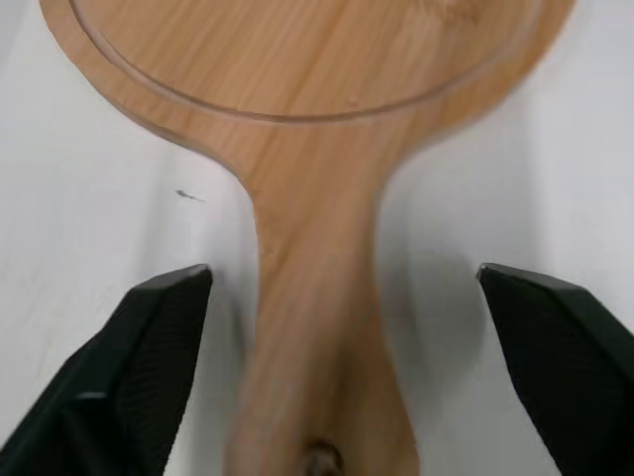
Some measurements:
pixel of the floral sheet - no floral sheet visible
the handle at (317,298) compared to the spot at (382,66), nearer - the handle at (317,298)
